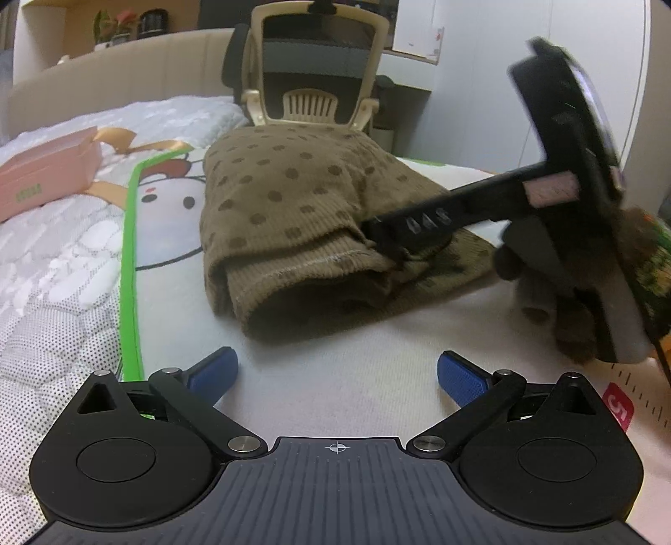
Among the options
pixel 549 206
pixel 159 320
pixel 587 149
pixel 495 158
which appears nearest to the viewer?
pixel 587 149

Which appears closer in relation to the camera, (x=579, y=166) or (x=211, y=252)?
(x=579, y=166)

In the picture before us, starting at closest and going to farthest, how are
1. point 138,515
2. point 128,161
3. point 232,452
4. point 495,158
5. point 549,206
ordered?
point 138,515 < point 232,452 < point 549,206 < point 128,161 < point 495,158

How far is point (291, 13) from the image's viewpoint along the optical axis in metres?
0.759

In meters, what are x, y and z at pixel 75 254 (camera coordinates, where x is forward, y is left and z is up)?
(0.217, 0.244, 0.022)

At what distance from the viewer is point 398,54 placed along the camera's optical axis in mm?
1328

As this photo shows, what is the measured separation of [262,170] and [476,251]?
0.179 m

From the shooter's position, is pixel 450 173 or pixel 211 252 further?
pixel 450 173

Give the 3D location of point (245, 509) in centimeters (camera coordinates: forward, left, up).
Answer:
(4.2, 1.6, -4.0)

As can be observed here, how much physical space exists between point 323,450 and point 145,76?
167.2 cm

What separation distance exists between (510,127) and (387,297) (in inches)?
43.43

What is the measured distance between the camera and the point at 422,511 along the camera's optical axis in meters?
0.042

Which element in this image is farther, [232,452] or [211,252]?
[211,252]

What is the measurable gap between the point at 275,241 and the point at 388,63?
160.5 centimetres

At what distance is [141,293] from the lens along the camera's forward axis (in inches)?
7.19

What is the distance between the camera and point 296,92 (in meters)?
1.018

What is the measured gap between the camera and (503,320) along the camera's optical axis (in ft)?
0.666

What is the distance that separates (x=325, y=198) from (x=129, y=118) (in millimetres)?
1034

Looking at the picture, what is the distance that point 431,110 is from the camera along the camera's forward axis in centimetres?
147.3

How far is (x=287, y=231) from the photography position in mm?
180

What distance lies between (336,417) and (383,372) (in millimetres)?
37

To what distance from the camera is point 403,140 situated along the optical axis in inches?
72.75

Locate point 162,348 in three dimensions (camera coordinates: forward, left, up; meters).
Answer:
(0.155, 0.099, -0.039)
